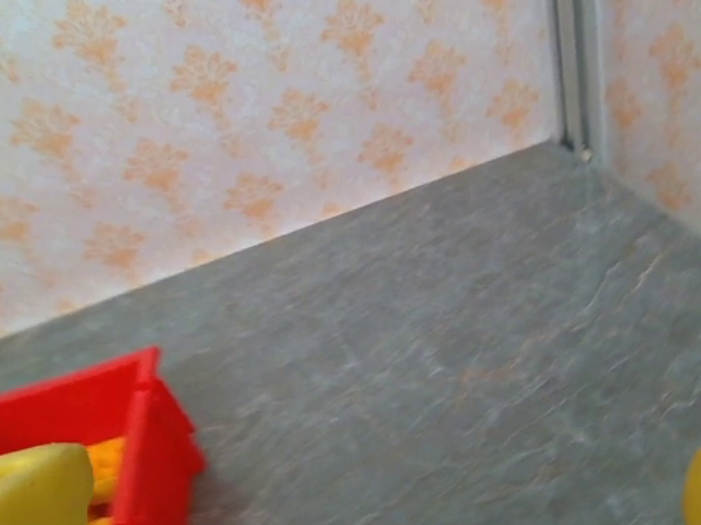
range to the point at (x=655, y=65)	48.3 cm
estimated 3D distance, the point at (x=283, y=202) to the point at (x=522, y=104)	27.0 cm
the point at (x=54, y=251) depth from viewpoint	57.6 cm
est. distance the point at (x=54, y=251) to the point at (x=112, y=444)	27.3 cm
